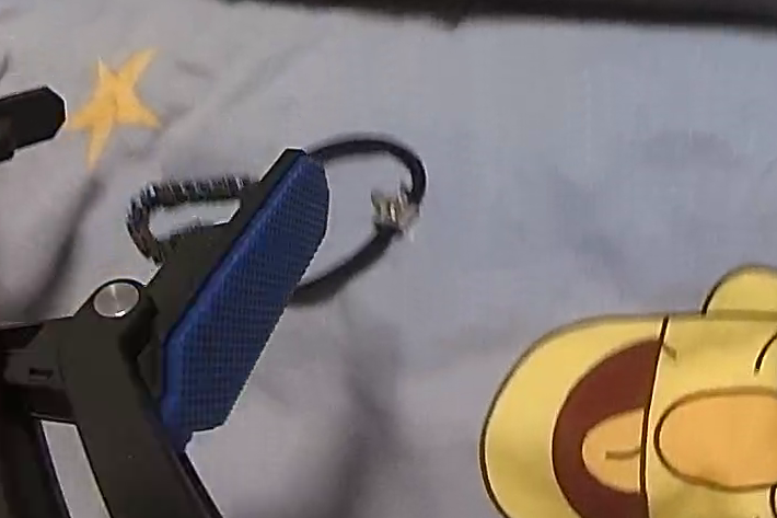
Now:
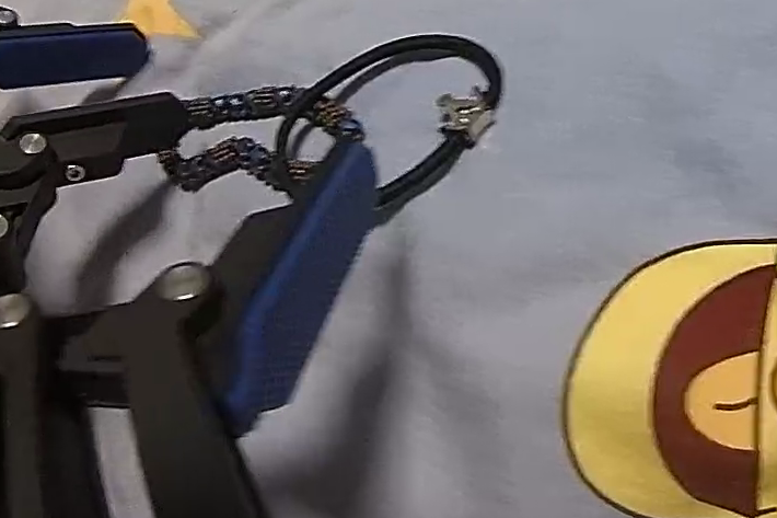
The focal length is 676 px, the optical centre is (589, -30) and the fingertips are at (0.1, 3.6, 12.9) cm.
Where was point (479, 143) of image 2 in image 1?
[406, 234]
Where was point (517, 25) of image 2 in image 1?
[438, 127]
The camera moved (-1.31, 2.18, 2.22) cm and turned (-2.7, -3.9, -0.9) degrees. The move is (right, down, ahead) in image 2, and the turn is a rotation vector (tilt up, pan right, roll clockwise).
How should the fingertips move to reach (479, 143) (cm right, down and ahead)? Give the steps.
In image 1: (406, 234)
Lens distortion: too large to triangulate
Estimated depth ≈ 15.0 cm
Right of the camera ≈ -2.5 cm
Down from the camera ≈ 4.0 cm
From the fingertips = (right, down, depth) − fingertips = (-2.5, 4.0, 15.0) − (0.1, 3.6, 12.9) = (-2.6, 0.4, 2.1) cm
Would closing now pinch that exact spot? no
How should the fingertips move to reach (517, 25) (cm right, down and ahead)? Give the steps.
In image 1: (438, 127)
Lens distortion: too large to triangulate
Estimated depth ≈ 17.3 cm
Right of the camera = (x − centre x) × depth / focal length = (517 − 589) × 17.3 / 676 = -1.8 cm
Down from the camera = (y − centre y) × depth / focal length = (25 − (-30)) × 17.3 / 676 = 1.4 cm
From the fingertips = (right, down, depth) − fingertips = (-1.8, 1.4, 17.3) − (0.1, 3.6, 12.9) = (-1.9, -2.2, 4.4) cm
Would closing now pinch that exact spot? no
